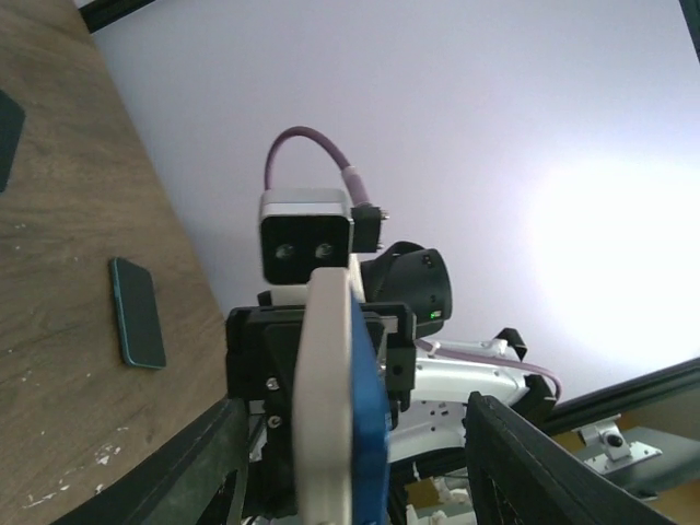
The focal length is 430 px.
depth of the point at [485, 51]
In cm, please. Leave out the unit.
74.4
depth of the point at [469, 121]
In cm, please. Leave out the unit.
76.2
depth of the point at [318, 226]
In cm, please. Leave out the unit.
19.6
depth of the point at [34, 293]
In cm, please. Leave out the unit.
41.7
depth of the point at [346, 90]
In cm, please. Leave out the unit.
76.7
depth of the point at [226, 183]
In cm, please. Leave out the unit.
80.3
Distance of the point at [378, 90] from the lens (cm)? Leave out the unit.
76.4
